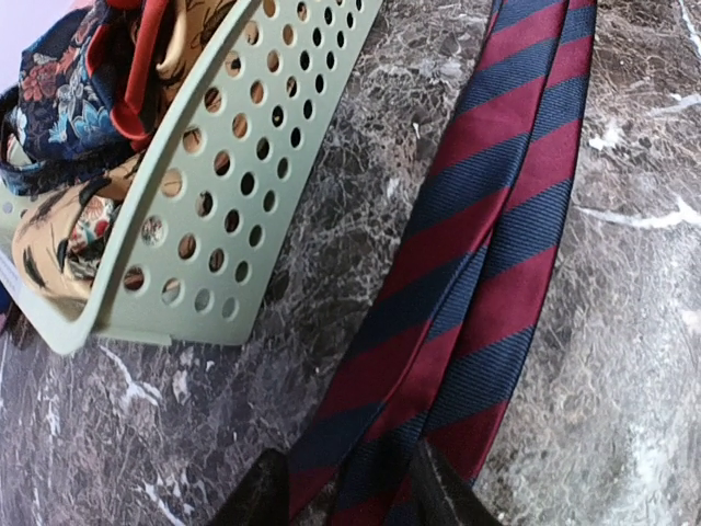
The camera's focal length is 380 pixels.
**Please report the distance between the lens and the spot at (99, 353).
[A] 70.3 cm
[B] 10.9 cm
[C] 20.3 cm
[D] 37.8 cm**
[C] 20.3 cm

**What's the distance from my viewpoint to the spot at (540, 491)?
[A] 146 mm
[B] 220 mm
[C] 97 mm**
[C] 97 mm

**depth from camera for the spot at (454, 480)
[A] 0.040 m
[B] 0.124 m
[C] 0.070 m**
[C] 0.070 m

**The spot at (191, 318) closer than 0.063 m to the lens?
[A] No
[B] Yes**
[A] No

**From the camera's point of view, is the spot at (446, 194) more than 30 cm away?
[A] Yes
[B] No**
[B] No

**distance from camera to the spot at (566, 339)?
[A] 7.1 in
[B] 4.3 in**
[B] 4.3 in

